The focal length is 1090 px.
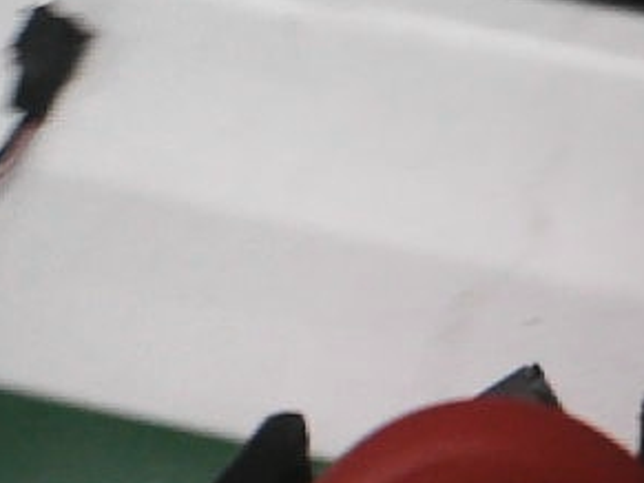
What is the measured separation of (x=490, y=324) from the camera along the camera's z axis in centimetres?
35.8

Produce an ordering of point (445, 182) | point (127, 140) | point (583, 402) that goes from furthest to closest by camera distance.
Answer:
1. point (127, 140)
2. point (445, 182)
3. point (583, 402)

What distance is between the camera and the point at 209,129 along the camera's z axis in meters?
0.397

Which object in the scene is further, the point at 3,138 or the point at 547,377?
the point at 3,138

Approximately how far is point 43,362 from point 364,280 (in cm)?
10.9

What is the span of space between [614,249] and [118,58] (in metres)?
0.193

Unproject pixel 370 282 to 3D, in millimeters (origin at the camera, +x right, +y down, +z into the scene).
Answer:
(16, 14, 370)

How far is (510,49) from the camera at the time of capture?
15.08 inches

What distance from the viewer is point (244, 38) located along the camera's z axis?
0.405 m

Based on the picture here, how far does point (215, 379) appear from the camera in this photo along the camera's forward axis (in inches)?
14.54

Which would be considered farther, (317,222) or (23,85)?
(23,85)

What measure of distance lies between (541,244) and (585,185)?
26 mm

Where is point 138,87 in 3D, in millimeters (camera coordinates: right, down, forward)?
(-66, -56, 407)

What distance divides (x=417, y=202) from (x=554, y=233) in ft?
0.159

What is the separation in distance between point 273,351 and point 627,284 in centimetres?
12.0

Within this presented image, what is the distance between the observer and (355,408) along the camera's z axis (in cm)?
35.9

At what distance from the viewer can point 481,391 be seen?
0.353 metres

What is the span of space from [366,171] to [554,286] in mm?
77

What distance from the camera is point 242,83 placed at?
0.400 metres

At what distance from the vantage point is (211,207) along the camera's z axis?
388mm

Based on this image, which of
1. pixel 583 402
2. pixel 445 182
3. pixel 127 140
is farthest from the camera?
pixel 127 140

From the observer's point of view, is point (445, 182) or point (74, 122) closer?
point (445, 182)

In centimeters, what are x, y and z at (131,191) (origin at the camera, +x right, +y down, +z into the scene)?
(-6.6, -1.8, 39.5)
